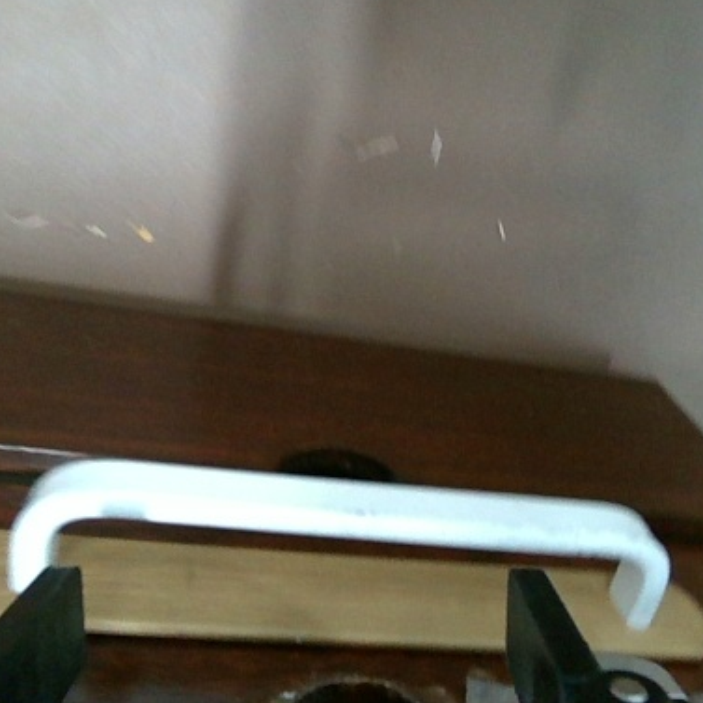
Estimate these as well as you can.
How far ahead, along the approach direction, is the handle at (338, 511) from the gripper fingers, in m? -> That'd be 0.006 meters.
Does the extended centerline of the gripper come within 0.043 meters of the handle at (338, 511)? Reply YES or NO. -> YES.
